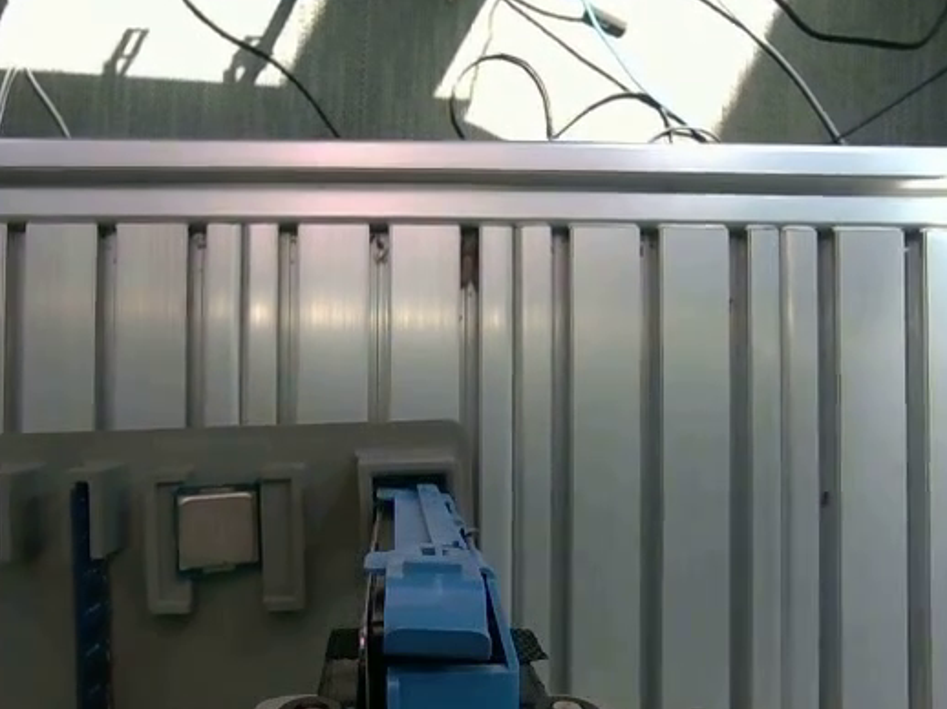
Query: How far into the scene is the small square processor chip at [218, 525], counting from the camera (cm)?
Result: 29.7 cm
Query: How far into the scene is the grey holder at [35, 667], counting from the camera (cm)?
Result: 30.3 cm
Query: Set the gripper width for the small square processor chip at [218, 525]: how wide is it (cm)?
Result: 3.2 cm
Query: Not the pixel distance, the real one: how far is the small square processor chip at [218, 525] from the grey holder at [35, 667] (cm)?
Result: 10.1 cm
